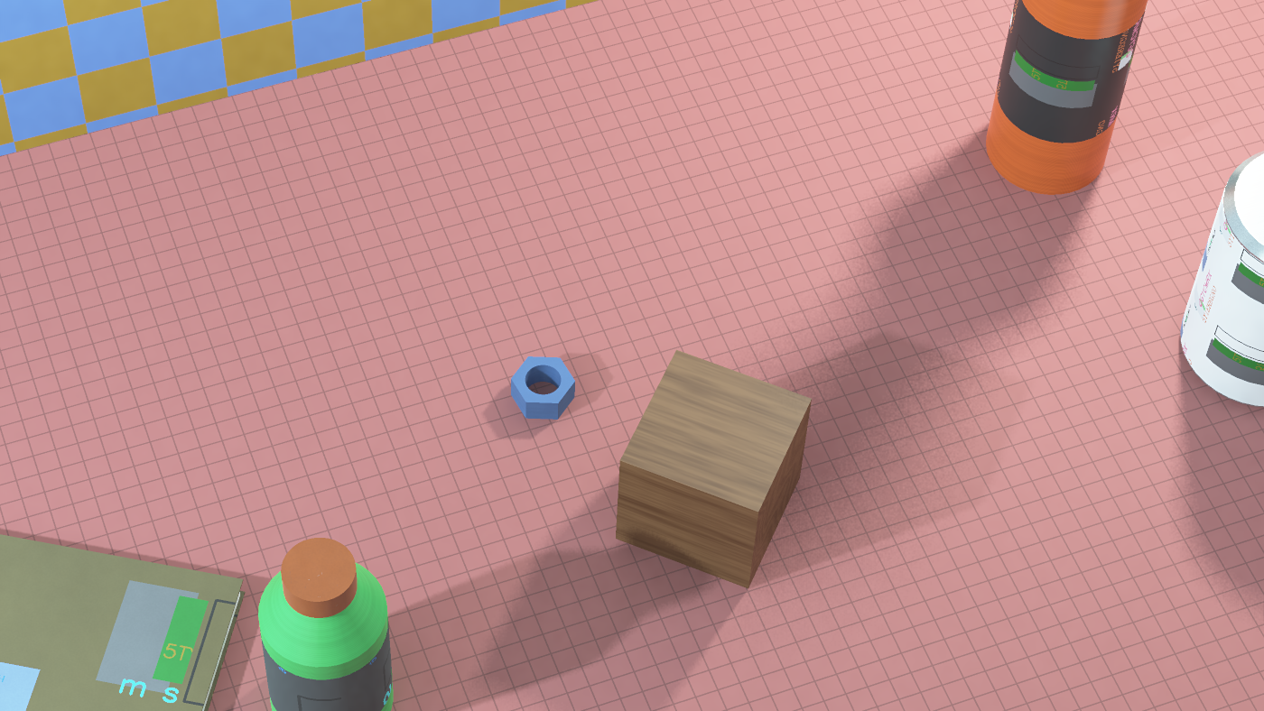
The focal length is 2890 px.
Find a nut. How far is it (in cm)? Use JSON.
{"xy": [538, 373], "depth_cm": 133.9}
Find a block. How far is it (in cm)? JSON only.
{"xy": [711, 468], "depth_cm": 124.4}
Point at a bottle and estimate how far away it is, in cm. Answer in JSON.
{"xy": [325, 632], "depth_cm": 116.4}
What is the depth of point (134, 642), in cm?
124.5
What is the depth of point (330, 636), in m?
1.165
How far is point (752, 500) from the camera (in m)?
1.235
